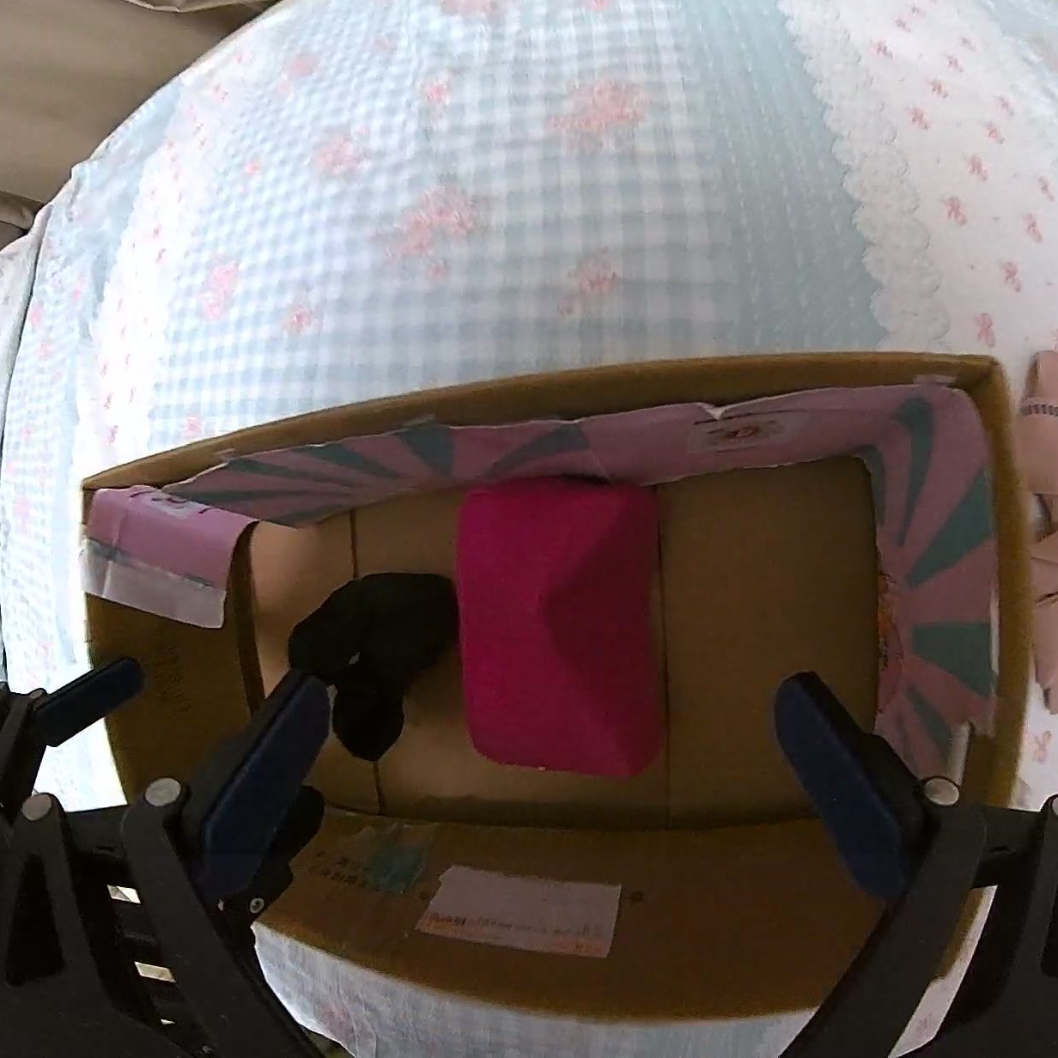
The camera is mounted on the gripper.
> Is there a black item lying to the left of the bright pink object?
Yes, there is.
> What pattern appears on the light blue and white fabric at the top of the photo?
The fabric has a checked pattern with pink flowers.
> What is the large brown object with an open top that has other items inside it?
It is a cardboard box.
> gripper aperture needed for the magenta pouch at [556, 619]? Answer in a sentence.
The magenta pouch at [556, 619] is roughly 65 mm across.
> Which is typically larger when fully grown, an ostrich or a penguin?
An ostrich.
